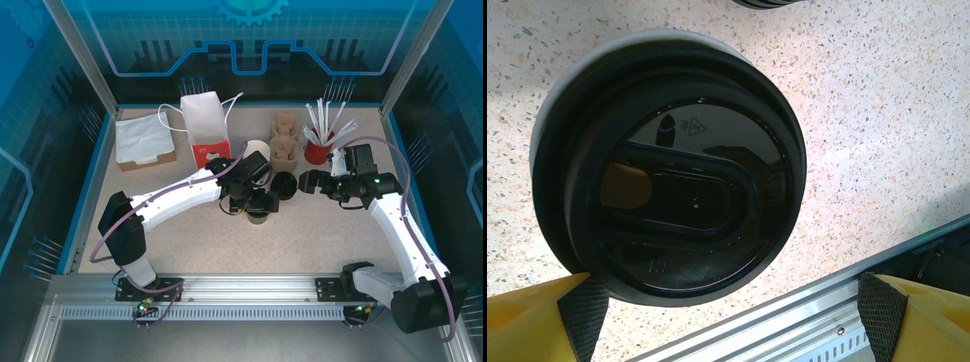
- vertical gripper jog to the black lid seen at x=684, y=204 in wrist frame (cm; use signs: + is down): -2.5
- the black lid seen at x=684, y=204 along-axis distance ahead of gripper (cm): 1.0
- the black lid seen at x=684, y=204 left/right of gripper: left
